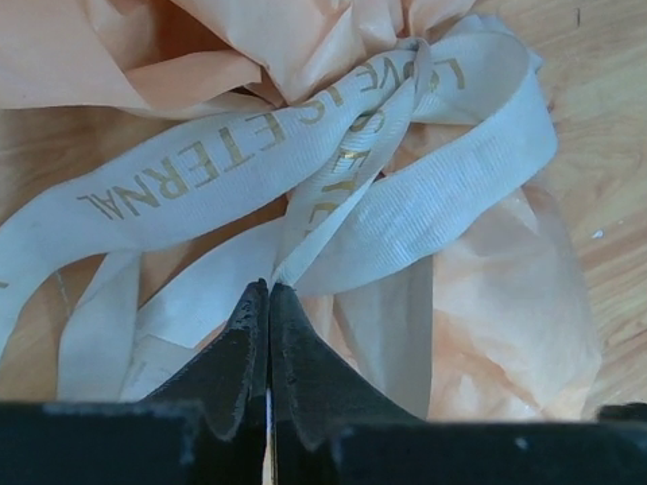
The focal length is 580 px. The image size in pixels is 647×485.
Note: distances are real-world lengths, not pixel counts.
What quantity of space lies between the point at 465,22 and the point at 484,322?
3.33 inches

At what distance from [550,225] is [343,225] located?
8.3cm

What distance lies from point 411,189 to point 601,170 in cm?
18.5

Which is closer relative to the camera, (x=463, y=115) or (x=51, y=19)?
(x=51, y=19)

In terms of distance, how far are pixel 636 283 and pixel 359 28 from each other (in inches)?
9.78

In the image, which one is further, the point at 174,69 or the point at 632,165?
the point at 632,165

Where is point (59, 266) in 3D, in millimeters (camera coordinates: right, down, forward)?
(-78, 7, 165)

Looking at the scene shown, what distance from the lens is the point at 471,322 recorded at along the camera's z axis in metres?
0.172

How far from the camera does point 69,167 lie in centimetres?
17.7

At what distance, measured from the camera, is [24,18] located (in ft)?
0.316

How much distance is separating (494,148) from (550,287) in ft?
0.223

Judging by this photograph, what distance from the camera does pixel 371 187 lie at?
136 millimetres

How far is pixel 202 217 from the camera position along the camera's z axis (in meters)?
0.134

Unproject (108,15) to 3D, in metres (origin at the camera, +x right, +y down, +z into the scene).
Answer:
(-0.044, -0.047, 0.115)

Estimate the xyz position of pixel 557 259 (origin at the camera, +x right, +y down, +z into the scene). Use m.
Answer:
(0.073, 0.005, 0.189)

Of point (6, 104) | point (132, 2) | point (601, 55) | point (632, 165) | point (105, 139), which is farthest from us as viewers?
point (632, 165)

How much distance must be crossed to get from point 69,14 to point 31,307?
0.378ft

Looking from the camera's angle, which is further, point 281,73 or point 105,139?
point 105,139

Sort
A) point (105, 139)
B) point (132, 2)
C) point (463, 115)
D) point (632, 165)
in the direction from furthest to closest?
point (632, 165) > point (105, 139) > point (463, 115) > point (132, 2)

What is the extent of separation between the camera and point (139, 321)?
0.190m

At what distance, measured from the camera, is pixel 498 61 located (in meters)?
0.144

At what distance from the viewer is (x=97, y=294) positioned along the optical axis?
0.594ft

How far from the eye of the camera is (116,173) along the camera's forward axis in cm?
13.1
